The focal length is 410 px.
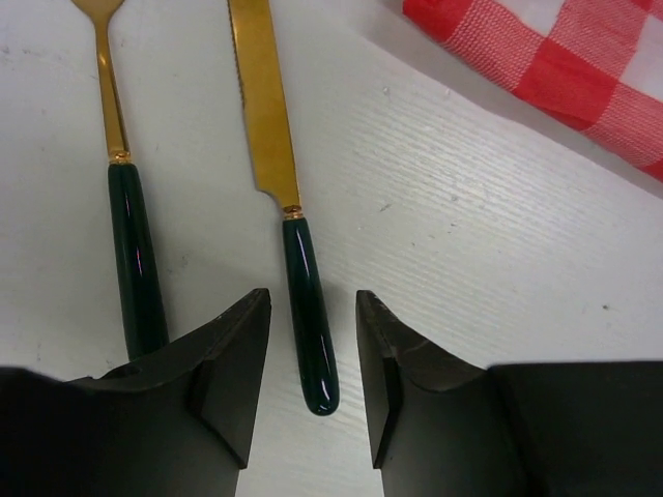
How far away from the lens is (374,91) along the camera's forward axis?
6.09 inches

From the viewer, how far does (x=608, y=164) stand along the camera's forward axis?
168 mm

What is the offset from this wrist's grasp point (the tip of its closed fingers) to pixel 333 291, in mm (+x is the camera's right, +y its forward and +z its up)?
(5, 16, 1)

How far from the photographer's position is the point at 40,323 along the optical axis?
0.512 ft

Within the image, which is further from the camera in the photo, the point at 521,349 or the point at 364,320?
the point at 521,349

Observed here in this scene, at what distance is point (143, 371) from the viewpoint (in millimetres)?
74

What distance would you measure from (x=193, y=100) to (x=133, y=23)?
3.3 cm

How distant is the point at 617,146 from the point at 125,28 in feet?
0.612

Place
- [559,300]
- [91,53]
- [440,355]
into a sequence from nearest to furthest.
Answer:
[440,355], [91,53], [559,300]

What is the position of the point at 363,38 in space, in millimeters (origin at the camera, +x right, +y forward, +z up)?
(11, 151, 81)

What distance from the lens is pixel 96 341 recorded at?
0.521 ft

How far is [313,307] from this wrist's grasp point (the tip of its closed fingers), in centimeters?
0.8

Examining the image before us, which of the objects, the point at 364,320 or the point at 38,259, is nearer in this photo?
the point at 364,320

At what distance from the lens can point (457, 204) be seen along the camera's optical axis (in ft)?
0.540

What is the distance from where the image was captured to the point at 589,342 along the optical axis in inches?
7.09

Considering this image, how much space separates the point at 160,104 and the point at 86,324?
0.090m

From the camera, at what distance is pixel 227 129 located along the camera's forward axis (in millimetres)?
152

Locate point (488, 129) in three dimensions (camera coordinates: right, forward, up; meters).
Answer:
(0.062, 0.161, 0.050)

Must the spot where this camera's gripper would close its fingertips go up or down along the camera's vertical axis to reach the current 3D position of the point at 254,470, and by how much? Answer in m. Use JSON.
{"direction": "down", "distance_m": 0.077}

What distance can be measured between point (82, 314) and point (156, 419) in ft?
0.421

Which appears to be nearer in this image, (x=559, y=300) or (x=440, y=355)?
(x=440, y=355)

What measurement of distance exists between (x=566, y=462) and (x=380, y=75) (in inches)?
5.90

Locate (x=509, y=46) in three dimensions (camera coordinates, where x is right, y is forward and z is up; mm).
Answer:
(58, 134, 69)

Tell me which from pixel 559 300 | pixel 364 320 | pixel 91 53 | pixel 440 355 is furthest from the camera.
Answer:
pixel 559 300

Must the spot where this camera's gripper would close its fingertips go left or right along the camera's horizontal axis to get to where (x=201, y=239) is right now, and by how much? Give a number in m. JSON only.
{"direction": "left", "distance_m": 0.046}

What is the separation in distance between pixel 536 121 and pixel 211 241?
0.453 feet

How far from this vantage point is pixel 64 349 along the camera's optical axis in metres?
0.158
